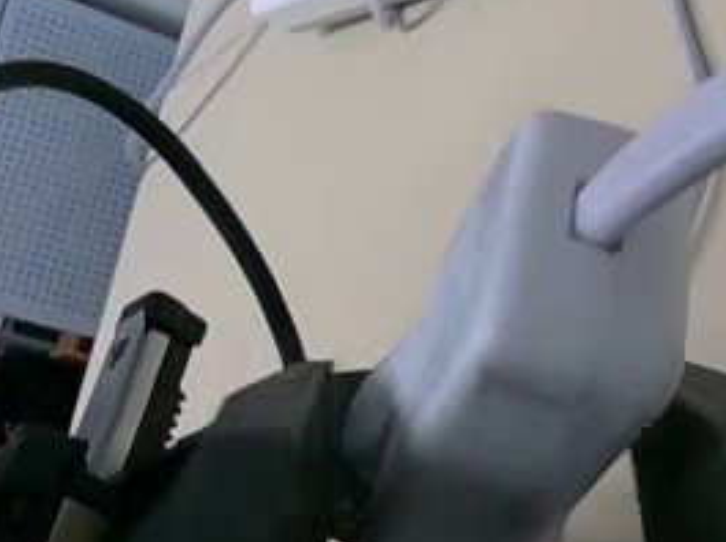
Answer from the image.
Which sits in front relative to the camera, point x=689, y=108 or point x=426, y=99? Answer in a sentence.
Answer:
Point x=689, y=108 is in front.
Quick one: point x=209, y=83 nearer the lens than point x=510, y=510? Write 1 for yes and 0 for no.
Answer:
0
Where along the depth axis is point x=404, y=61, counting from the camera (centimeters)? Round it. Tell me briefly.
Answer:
Roughly 41 cm.
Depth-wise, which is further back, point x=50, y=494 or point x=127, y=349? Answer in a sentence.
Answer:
Point x=127, y=349 is farther.
